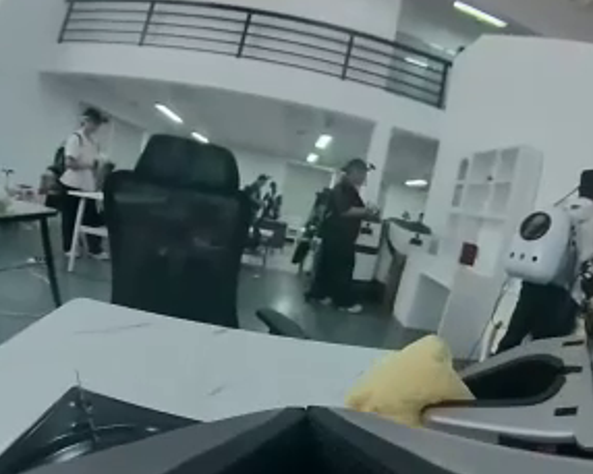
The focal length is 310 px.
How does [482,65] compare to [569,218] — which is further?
[482,65]

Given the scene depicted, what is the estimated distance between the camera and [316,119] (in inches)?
186.46

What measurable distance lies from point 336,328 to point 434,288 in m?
1.021

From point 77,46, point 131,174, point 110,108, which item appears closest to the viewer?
point 131,174

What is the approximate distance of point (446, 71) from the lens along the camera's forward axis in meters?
4.085

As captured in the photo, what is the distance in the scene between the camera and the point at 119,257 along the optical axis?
0.913 m

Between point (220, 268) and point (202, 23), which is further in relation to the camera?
point (202, 23)

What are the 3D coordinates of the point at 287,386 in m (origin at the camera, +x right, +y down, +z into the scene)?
(-0.015, 0.220, 0.433)

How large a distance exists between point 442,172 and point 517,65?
1593 millimetres

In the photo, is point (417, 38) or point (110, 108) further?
point (110, 108)

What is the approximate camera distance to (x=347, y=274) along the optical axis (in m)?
3.170

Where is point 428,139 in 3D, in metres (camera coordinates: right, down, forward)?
(1.917, -1.445, 4.274)

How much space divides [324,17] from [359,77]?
103.2 centimetres

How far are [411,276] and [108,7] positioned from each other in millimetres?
5653

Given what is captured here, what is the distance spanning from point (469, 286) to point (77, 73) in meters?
5.624

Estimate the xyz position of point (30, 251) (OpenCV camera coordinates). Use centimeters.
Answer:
(-276.5, 12.7, 270.4)

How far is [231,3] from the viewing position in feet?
12.738

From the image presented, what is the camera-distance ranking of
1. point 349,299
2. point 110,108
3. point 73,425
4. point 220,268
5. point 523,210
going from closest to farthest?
1. point 73,425
2. point 220,268
3. point 523,210
4. point 349,299
5. point 110,108

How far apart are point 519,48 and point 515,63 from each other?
0.166 meters

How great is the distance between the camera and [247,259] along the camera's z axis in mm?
4558

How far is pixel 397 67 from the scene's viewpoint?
4091 millimetres

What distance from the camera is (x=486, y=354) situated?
190.8cm

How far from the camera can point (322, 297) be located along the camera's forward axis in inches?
130.88
